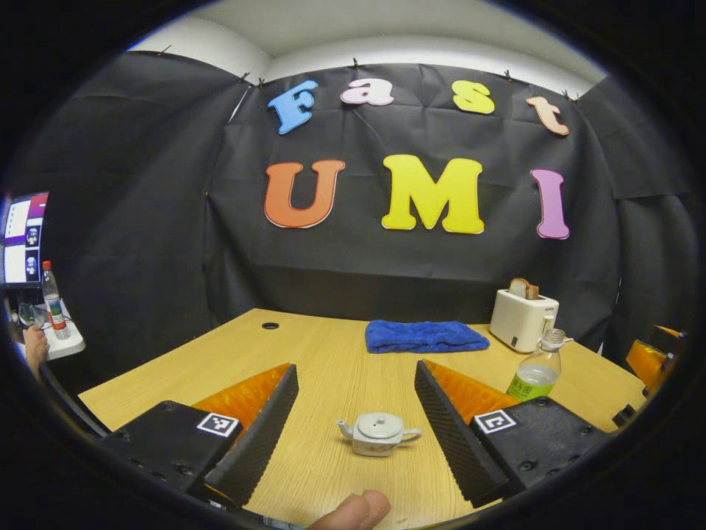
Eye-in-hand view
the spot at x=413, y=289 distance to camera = 708 millimetres
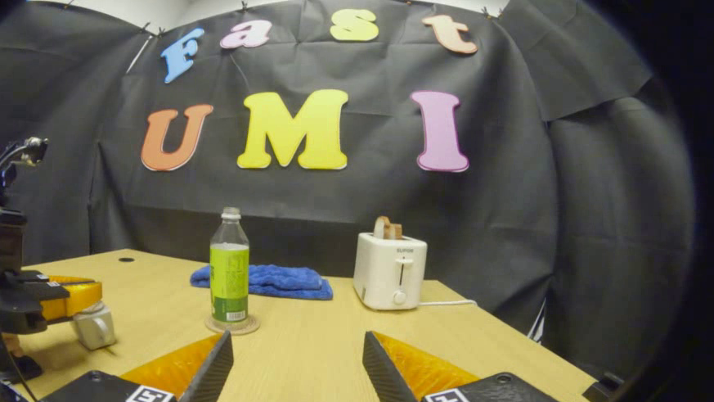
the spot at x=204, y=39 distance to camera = 910 millimetres
